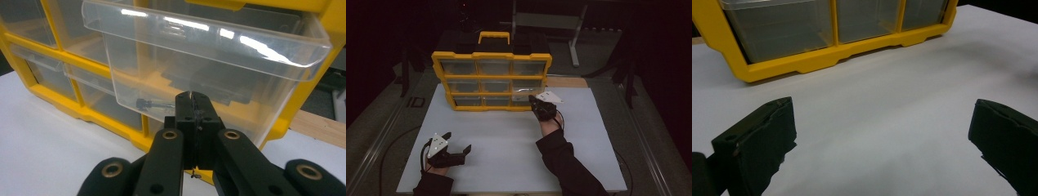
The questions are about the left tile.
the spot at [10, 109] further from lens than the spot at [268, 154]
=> yes
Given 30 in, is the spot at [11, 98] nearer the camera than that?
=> yes
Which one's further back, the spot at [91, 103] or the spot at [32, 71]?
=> the spot at [32, 71]
